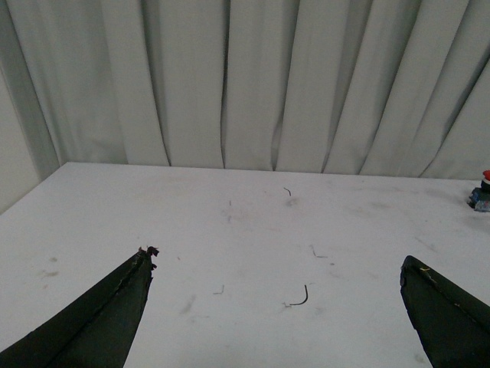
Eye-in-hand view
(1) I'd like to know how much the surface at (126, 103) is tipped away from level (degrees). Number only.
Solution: 80
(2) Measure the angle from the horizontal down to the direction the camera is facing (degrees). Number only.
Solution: 30
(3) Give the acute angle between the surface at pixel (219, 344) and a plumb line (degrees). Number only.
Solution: 90
